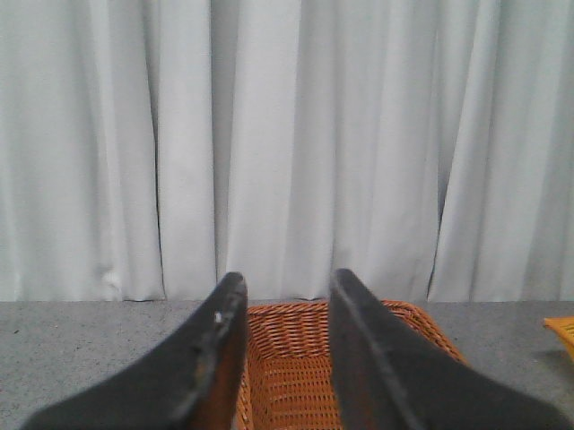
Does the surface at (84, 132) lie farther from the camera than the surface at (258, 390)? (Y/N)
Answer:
Y
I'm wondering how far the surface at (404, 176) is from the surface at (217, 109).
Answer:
29.3 centimeters
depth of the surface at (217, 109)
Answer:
63.7 centimeters
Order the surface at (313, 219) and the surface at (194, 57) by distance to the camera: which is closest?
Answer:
the surface at (194, 57)
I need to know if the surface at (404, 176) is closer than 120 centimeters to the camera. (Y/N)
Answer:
Y
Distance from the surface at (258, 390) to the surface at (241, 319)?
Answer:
41.8 centimeters
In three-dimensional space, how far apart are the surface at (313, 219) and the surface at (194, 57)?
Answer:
29.2 centimeters
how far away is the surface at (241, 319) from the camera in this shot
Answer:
9.4 centimeters
